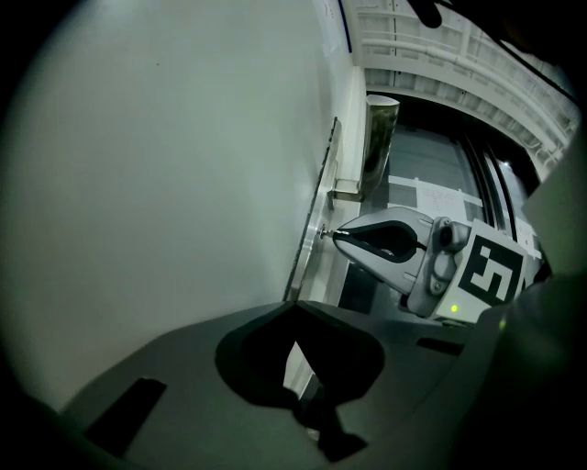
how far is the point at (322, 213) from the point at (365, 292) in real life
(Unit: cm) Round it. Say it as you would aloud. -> fifty-three centimetres
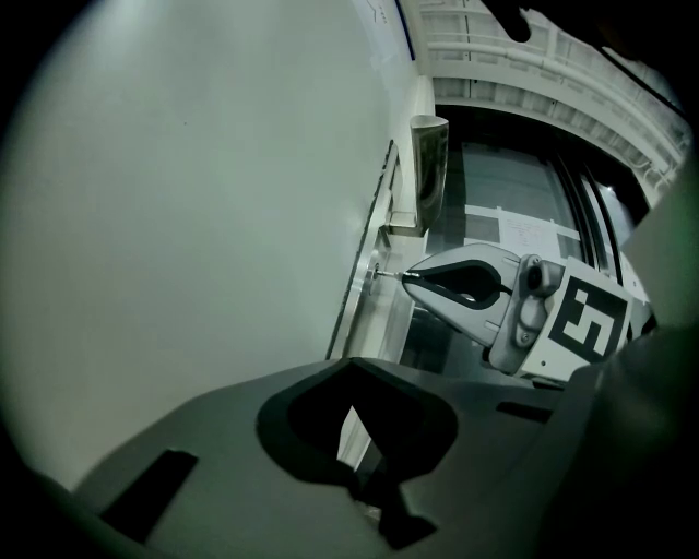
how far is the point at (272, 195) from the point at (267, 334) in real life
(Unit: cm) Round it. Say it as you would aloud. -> seven centimetres
